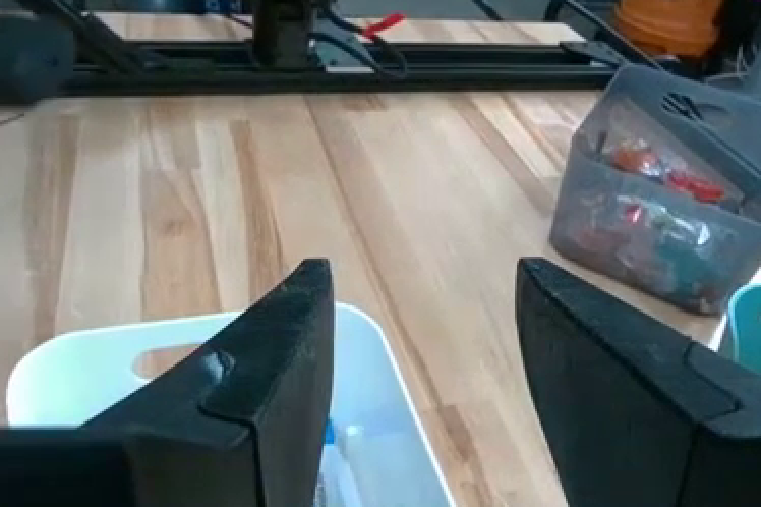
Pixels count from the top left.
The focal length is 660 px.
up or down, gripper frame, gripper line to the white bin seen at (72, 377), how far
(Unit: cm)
Down: 10.2 centimeters
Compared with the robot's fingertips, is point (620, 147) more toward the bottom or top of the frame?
Top
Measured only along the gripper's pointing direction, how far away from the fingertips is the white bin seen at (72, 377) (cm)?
11.0 centimeters
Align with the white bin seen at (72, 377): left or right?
Left
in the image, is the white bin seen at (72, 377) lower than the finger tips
Yes
